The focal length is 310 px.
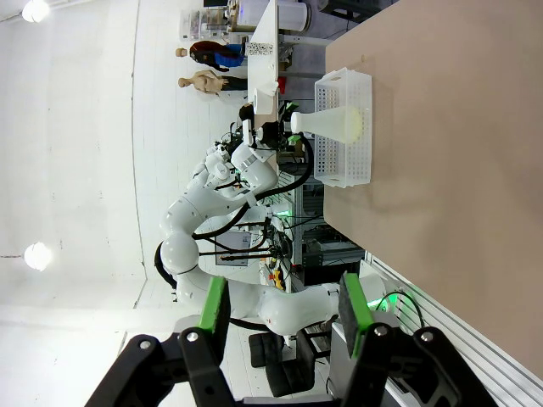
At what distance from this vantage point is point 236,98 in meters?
4.21

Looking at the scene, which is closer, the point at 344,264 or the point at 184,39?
the point at 344,264

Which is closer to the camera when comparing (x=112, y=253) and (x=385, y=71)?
(x=385, y=71)

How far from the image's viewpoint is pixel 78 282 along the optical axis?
13.136ft

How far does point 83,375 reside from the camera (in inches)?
93.83

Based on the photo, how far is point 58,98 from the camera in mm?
3514

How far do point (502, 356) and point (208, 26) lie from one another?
448.8 centimetres

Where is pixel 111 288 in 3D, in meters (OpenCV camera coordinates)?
(-2.365, 1.171, 3.985)

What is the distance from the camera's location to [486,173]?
381mm

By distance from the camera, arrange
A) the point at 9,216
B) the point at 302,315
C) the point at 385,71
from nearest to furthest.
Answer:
1. the point at 385,71
2. the point at 302,315
3. the point at 9,216

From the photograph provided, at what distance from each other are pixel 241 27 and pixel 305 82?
1026 mm

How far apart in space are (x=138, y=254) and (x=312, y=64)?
3.56 meters

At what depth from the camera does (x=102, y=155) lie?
12.732ft

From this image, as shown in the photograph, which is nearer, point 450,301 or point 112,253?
point 450,301

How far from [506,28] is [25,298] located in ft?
17.40

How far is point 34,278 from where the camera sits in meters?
3.90

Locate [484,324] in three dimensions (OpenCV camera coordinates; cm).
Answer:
(32.9, 17.9, 37.4)

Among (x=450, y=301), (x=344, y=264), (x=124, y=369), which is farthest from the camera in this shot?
(x=344, y=264)

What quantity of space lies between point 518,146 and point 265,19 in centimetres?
180.4

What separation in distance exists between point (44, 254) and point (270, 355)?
386.8 cm

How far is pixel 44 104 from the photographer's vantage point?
3.47 metres

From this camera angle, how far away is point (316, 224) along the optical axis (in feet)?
6.42

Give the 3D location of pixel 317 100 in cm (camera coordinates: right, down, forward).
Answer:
(13.0, -31.7, 85.8)
